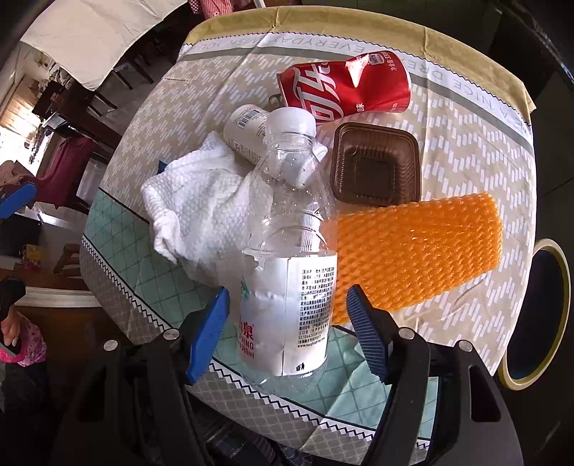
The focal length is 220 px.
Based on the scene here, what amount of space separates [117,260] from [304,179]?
0.261 meters

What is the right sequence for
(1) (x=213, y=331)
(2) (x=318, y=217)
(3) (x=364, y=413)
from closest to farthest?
(1) (x=213, y=331) < (2) (x=318, y=217) < (3) (x=364, y=413)

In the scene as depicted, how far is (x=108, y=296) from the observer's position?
223mm

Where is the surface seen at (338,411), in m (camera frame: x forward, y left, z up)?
(0.145, -0.047, -0.154)

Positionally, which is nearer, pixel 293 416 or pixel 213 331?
pixel 213 331

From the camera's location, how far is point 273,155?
12.1 centimetres

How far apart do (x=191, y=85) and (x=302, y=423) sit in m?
0.442

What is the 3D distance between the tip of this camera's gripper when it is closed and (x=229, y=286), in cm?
4.6

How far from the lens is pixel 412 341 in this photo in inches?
2.64

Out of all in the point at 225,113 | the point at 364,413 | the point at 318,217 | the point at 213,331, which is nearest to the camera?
the point at 213,331

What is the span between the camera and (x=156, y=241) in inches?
5.10

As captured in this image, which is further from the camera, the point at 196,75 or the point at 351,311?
the point at 196,75

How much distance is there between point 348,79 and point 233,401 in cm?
29.9

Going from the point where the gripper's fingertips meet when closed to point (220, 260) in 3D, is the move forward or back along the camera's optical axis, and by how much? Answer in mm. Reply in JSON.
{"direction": "forward", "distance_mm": 26}

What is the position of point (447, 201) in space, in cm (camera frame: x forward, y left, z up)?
(10.5, -9.8, 2.1)

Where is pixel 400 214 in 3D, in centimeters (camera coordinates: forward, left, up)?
(12.0, -6.9, 1.3)

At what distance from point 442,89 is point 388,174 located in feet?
0.534

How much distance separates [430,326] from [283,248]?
14.3 cm

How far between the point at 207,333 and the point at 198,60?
413 mm

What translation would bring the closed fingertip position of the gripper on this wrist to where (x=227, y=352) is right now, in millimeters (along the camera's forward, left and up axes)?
(47, 53, -69)

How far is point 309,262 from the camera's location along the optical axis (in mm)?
103

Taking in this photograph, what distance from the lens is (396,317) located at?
0.151 m

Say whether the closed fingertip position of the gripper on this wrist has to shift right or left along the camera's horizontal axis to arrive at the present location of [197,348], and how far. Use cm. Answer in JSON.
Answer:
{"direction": "left", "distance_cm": 3.4}

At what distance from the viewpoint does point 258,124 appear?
155 mm

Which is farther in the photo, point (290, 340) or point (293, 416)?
point (293, 416)

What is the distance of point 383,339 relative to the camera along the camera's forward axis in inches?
2.82

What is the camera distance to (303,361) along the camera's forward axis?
105 mm
